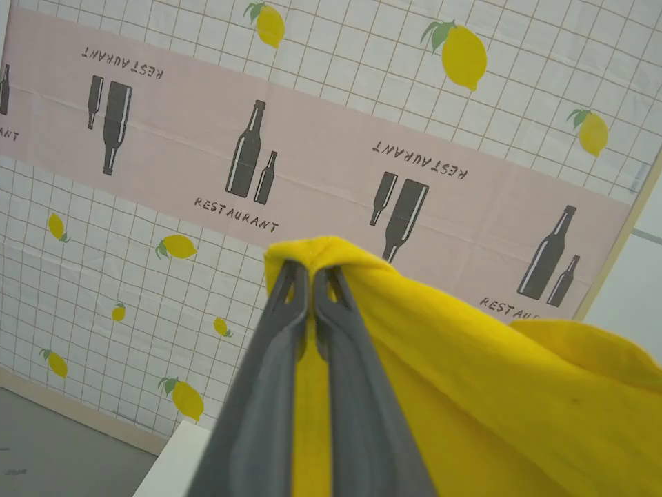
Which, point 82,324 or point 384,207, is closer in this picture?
point 384,207

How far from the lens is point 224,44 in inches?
22.11

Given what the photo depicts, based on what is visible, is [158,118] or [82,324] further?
[82,324]

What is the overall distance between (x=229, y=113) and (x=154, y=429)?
0.755 metres

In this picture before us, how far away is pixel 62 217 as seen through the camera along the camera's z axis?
0.650 meters

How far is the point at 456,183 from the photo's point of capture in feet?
2.041

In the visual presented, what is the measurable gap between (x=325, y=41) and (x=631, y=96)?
53.4 cm

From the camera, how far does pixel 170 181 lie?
62.5 cm

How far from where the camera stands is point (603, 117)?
23.50 inches

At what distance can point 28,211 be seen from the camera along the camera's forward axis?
2.129 feet

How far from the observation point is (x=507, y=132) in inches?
23.68

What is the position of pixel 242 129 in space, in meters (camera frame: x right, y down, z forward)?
(-0.164, -0.222, 0.599)

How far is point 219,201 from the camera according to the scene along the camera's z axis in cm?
63.3

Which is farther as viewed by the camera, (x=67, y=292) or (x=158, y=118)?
(x=67, y=292)

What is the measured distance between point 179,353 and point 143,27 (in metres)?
0.658

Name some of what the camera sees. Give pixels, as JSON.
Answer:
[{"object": "garment", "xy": [477, 386]}]

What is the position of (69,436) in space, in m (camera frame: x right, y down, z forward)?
(-0.636, 0.462, 0.751)

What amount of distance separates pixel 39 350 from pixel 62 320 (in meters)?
0.118
